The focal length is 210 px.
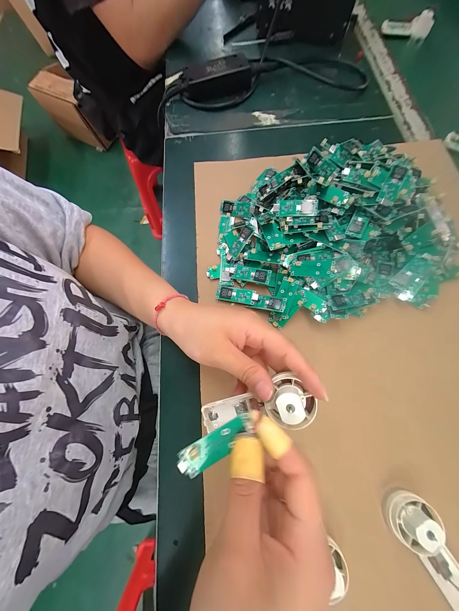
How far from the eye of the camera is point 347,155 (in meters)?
0.28

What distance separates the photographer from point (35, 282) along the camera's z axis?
162 millimetres

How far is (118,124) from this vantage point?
64.6 cm

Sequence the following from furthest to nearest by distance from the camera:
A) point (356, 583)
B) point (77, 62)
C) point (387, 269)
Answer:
point (77, 62), point (387, 269), point (356, 583)

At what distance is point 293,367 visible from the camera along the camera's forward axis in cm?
15.9

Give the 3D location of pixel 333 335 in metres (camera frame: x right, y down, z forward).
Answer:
(0.125, 0.036, 0.256)

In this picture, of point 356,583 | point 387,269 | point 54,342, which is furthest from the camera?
point 387,269

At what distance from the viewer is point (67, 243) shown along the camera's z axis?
9.34 inches

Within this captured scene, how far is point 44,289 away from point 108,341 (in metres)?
0.07

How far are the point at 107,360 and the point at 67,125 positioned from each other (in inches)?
65.78

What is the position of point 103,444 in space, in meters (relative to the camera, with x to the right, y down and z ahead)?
(-0.109, 0.120, 0.185)

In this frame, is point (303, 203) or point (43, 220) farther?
point (303, 203)

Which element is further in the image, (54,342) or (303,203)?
(303,203)

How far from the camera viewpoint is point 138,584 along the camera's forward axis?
644 millimetres

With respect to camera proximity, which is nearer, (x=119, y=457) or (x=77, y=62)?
(x=119, y=457)

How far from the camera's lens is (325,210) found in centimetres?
25.8

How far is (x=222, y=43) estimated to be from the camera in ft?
1.40

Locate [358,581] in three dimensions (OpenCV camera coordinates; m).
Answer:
(0.113, 0.243, 0.189)

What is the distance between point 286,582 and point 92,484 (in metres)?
0.15

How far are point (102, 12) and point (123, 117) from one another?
9.98 inches

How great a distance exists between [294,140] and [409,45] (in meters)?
0.38

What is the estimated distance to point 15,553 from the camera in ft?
0.41

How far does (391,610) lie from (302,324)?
0.831 ft
